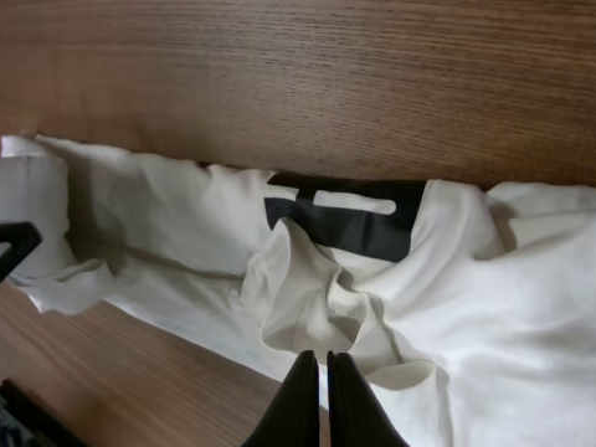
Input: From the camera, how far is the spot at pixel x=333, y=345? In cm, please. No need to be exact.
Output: 20 cm
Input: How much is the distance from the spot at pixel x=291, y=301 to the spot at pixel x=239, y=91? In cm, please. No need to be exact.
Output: 13 cm
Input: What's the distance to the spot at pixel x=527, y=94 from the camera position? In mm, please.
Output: 157 mm
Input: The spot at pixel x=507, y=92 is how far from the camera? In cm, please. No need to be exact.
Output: 16 cm
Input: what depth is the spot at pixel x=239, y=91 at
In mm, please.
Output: 239 mm
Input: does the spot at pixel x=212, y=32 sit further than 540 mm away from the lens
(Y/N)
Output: N
